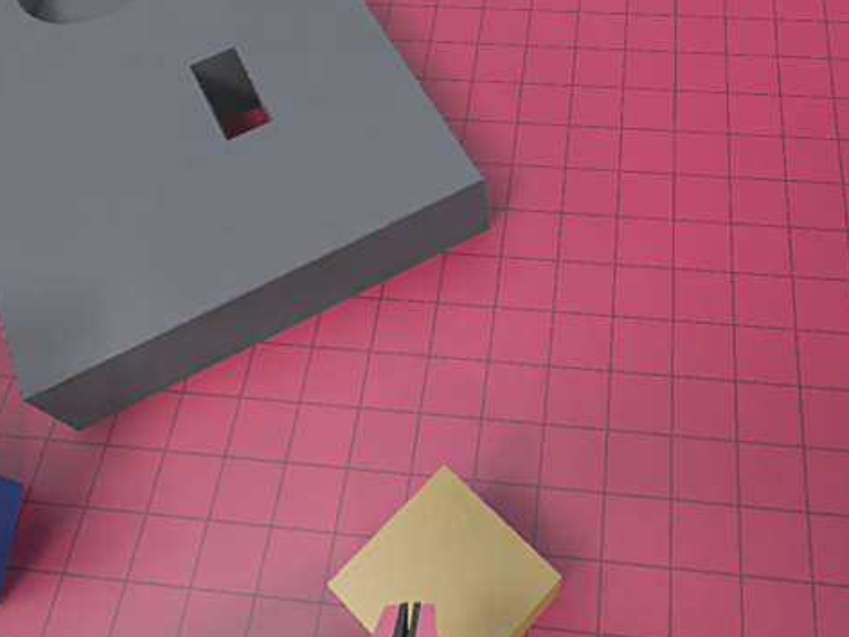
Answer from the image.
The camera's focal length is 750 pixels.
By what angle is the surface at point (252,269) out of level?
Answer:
~0 degrees
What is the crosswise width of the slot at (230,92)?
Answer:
~0.5 inches
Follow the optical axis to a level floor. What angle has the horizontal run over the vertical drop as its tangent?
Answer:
~27 degrees
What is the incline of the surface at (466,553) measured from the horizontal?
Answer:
~0 degrees
